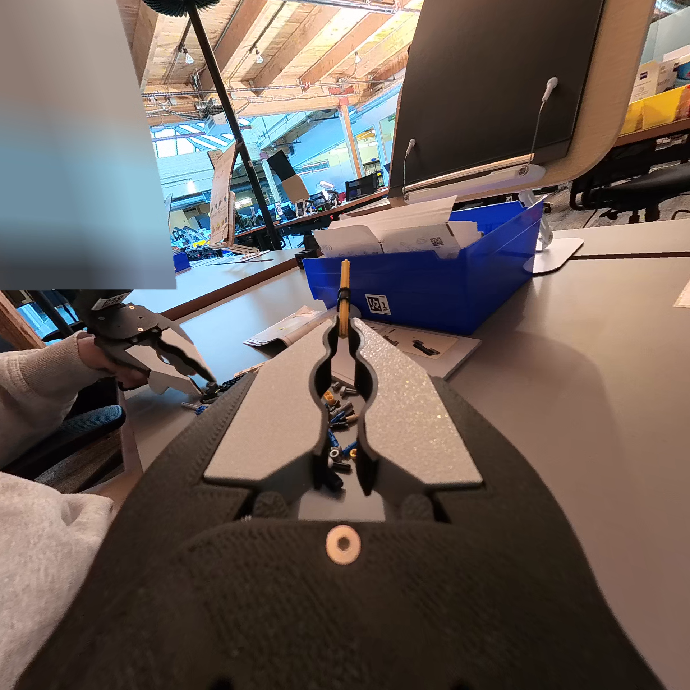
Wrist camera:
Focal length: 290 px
camera range to the blue bin @ (x=429, y=291) (centimetres): 33
viewer distance to the surface at (x=675, y=120) (centimetres): 113
3D dist the monitor @ (x=485, y=93) to the blue bin @ (x=429, y=291) (centimetres): 30
the surface at (x=69, y=572) distance from viewpoint (centimetres): 18
